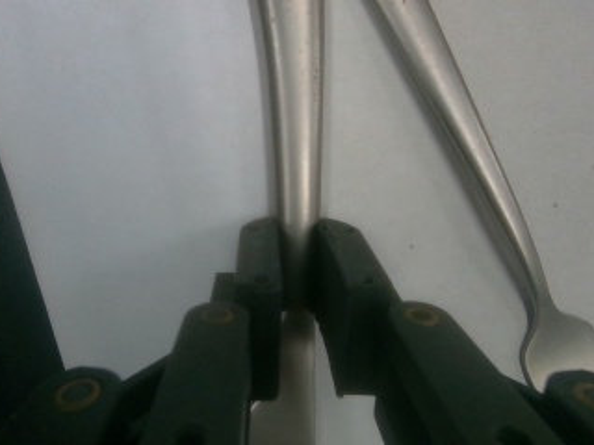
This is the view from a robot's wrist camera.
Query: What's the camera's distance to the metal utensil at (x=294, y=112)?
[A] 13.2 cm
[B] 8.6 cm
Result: [B]
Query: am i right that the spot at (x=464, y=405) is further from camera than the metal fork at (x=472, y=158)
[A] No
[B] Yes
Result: [A]
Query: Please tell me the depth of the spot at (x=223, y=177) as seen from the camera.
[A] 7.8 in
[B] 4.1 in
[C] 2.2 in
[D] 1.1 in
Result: [B]
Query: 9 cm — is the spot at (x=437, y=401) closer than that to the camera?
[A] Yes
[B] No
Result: [A]
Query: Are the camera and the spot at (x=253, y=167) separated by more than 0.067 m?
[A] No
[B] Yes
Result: [B]
